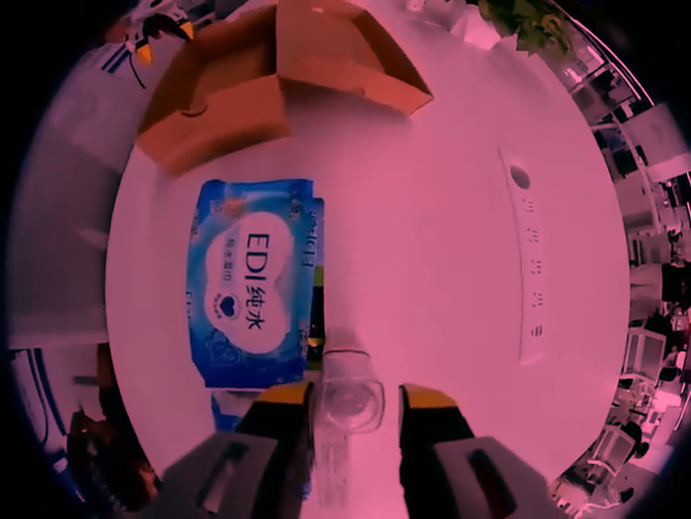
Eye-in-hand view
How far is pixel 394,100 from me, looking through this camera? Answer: 17.6 cm.
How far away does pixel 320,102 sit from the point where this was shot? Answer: 21.4 cm.
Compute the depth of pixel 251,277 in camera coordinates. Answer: 16.1 cm.
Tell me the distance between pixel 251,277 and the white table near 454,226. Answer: 19.9 cm.
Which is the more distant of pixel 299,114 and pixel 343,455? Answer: Pixel 299,114.
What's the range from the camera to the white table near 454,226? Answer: 21.9 cm.
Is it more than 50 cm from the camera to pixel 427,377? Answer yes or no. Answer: No.
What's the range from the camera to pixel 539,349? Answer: 22.6 cm.
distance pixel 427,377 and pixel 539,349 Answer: 18.1 cm.
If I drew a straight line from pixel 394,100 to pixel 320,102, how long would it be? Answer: 9.6 cm.
